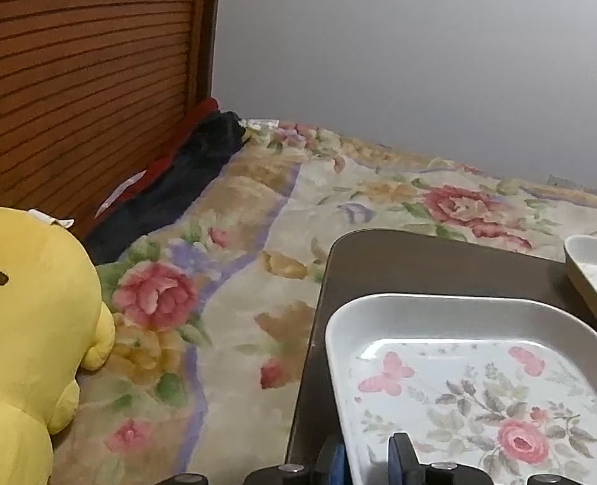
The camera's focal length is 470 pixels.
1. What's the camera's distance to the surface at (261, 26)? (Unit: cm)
192.4cm.
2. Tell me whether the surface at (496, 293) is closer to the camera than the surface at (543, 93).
yes
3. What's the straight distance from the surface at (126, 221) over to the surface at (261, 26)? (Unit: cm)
Just about 150.3cm.
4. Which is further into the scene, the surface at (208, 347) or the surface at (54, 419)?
The surface at (208, 347) is the farther one.
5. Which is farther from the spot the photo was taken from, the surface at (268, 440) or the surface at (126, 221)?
The surface at (126, 221) is the more distant one.
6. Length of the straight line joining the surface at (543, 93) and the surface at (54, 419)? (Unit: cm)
Close to 210.1cm.
